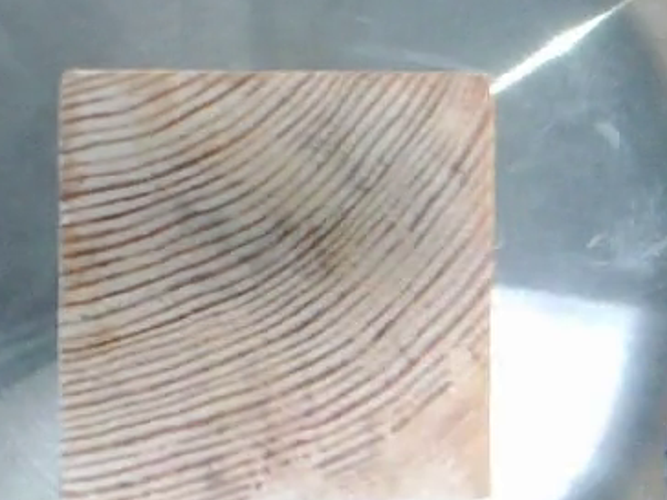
- Give the depth of the spot at (548, 337) relative to the camera.
[A] 103.7 cm [B] 50.6 cm [C] 212.8 cm [D] 24.7 cm
- D
- Give the depth of the spot at (642, 162) relative to the camera.
[A] 5.7 cm [B] 2.8 cm [C] 24.6 cm [D] 11.9 cm
- C
- Give the depth of the spot at (279, 48) relative to the camera.
[A] 50.3 cm [B] 10.7 cm [C] 23.2 cm
- C
